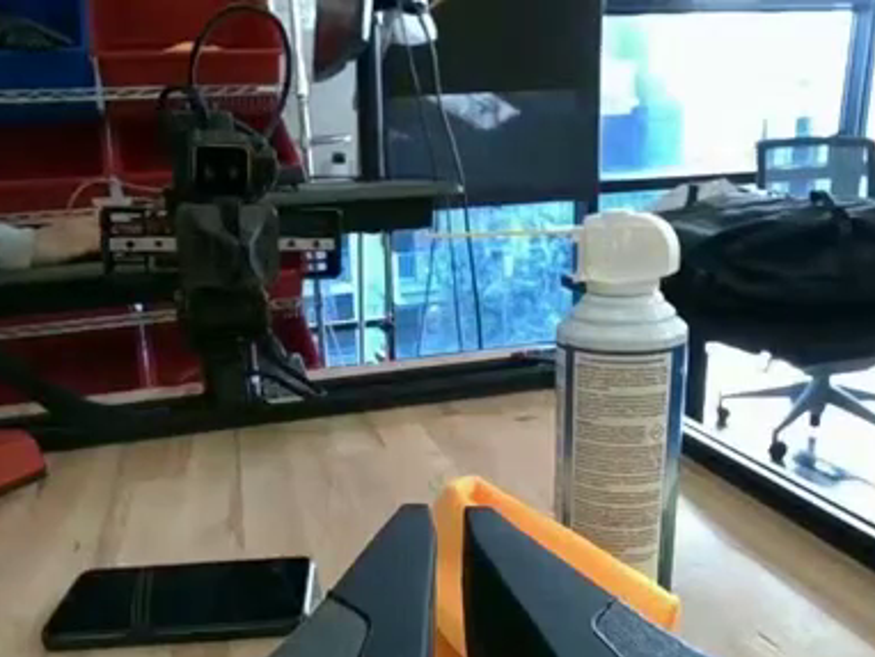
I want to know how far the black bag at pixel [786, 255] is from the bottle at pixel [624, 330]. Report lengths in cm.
About 104.6cm
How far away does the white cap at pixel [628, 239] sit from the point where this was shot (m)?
About 0.346m
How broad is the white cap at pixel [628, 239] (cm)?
About 4.5cm
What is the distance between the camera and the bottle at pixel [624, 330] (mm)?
About 355mm
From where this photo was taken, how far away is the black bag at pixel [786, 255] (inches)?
About 48.0in
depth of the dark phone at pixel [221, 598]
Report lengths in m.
About 0.439m
